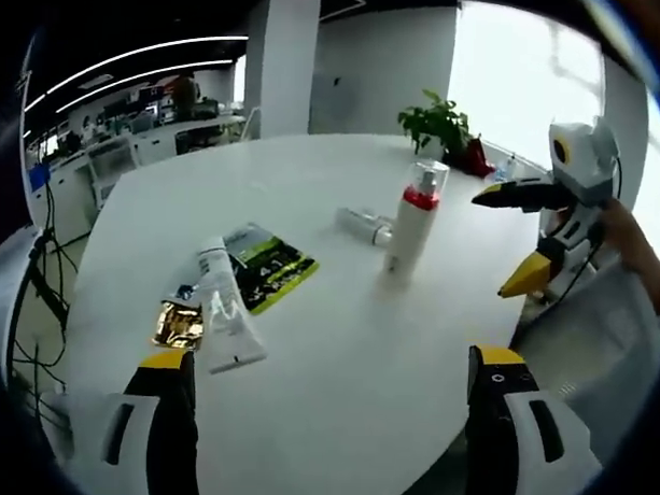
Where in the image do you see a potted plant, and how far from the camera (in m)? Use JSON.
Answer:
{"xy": [439, 123], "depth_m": 0.847}

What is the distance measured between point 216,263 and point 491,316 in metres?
0.385

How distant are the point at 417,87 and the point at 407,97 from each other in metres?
0.188

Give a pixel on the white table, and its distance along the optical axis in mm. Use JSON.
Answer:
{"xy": [337, 344], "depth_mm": 225}

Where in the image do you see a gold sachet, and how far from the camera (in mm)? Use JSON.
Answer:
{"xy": [178, 324], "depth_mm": 212}

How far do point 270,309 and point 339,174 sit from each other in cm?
48.9

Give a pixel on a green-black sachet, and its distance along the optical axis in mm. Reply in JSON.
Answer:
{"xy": [269, 266], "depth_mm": 306}

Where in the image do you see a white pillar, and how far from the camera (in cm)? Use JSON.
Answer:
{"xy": [278, 64], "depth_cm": 207.0}

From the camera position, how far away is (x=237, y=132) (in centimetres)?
289.0

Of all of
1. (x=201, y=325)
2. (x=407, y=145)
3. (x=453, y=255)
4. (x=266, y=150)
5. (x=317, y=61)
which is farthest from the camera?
(x=317, y=61)

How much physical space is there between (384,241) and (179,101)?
3911 mm

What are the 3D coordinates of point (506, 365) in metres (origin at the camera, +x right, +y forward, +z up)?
(0.077, 0.067, -0.052)

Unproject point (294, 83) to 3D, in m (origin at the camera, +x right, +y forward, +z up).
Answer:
(-0.460, 2.359, 2.107)

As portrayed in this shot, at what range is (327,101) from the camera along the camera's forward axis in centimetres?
306.7

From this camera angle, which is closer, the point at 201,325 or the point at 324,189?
the point at 201,325

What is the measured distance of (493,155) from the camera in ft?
5.801

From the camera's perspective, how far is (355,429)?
15.3 cm

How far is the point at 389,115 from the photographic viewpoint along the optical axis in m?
2.521

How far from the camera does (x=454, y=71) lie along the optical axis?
165.5cm

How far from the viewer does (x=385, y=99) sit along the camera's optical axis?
2443mm

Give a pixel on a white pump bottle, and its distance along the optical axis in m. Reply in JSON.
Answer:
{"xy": [416, 218], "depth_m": 0.240}

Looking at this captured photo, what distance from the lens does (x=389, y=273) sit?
0.978 ft

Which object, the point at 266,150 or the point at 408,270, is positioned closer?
the point at 408,270
